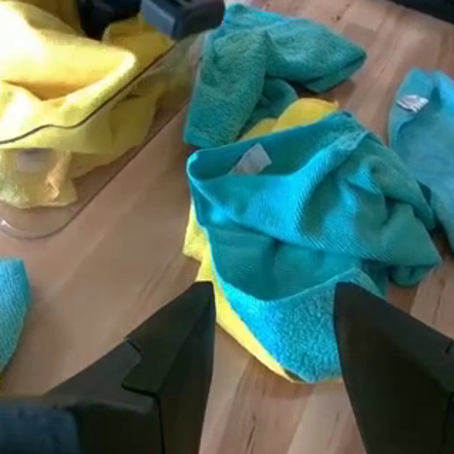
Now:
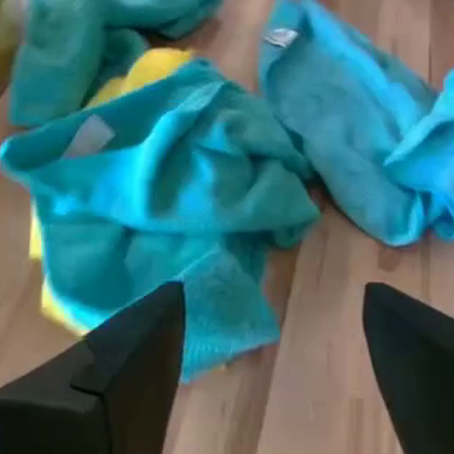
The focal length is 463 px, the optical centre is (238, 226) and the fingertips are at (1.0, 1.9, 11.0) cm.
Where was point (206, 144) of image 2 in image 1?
[353, 181]
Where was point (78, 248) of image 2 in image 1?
[236, 249]
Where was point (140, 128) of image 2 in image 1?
[292, 160]
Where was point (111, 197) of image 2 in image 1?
[264, 212]
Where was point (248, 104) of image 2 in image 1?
[386, 154]
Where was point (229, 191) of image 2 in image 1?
[368, 224]
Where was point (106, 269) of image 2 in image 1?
[257, 271]
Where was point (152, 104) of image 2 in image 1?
[303, 142]
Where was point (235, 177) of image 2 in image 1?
[374, 212]
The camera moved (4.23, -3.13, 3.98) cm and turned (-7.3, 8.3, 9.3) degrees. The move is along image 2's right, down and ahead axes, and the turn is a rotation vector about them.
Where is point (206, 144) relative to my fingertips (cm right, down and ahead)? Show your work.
In image 1: (353, 181)
Lens distortion: small
Without the rotation = (353, 181) rotated by (7.3, -8.3, -9.3) degrees = (272, 110)
Parallax in x = 272 - 206 = 66 px
Pixels from centre = 272 - 238 = 34 px
Depth = (focal length × move right - pixels from centre × move ahead) / parallax = (463 × 4.23 - 34 × 3.98) / 66 = (1958.49 - 135.32) / 66 = 1823.17 / 66 = 27.6 cm
Right of the camera = (x - centre x) × depth / focal length = (206 - 238) × 27.6 / 463 = -1.9 cm
Down from the camera = (y - centre y) × depth / focal length = (144 - 226) × 27.6 / 463 = -4.9 cm
From the fingertips = (right, down, depth) - fingertips = (-1.9, -4.9, 27.6) - (1.0, 1.9, 11.0) = (-2.9, -6.8, 16.6) cm
Would the fingertips close on that exact spot? no
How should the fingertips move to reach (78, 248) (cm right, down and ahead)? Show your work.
In image 1: (236, 249)
Lens distortion: small
Without the rotation = (236, 249) rotated by (7.3, -8.3, -9.3) degrees = (168, 196)
Parallax in x = 168 - 78 = 90 px
Pixels from centre = 168 - 238 = -70 px
Depth = (focal length × move right - pixels from centre × move ahead) / parallax = (463 × 4.23 - (-70) × 3.98) / 90 = (1958.49 - (-278.6)) / 90 = 2237.09 / 90 = 24.9 cm
Right of the camera = (x - centre x) × depth / focal length = (78 - 238) × 24.9 / 463 = -8.6 cm
Down from the camera = (y - centre y) × depth / focal length = (248 - 226) × 24.9 / 463 = 1.2 cm
From the fingertips = (right, down, depth) - fingertips = (-8.6, 1.2, 24.9) - (1.0, 1.9, 11.0) = (-9.6, -0.7, 13.9) cm
Would the fingertips close on that exact spot? no
